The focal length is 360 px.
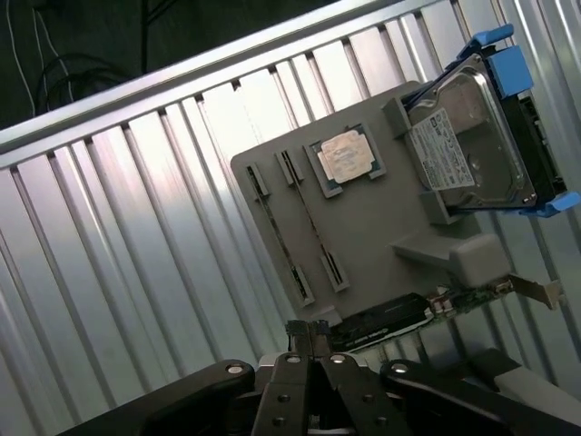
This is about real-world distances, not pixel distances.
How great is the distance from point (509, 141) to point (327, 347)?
17.5 centimetres

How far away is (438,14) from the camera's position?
363 mm

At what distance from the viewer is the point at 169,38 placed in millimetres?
1177

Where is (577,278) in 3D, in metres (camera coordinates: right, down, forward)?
(0.305, 0.059, 0.374)

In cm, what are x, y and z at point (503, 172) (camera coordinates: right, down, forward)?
(13.6, -3.2, 22.5)

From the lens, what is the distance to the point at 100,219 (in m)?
0.357

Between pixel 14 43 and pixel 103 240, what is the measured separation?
1267 mm

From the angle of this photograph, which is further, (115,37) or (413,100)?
(115,37)

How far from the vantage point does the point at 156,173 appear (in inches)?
14.08

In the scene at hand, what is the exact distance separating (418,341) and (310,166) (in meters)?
0.213

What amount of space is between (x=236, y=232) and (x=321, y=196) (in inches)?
3.65

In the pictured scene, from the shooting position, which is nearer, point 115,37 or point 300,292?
point 300,292

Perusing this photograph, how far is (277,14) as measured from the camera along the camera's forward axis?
3.903 feet

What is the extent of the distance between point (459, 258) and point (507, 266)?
30 millimetres

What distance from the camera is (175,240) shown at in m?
0.359

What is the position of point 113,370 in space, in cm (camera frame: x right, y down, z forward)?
(-18.0, 15.0, 36.0)

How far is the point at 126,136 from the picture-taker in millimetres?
360

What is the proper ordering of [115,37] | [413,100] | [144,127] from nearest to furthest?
[413,100], [144,127], [115,37]

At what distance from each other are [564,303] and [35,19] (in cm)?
159.0

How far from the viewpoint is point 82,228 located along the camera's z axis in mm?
357

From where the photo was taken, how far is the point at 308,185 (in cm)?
35.3

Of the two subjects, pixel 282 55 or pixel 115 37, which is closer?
pixel 282 55

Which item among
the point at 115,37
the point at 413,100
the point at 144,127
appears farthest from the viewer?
the point at 115,37
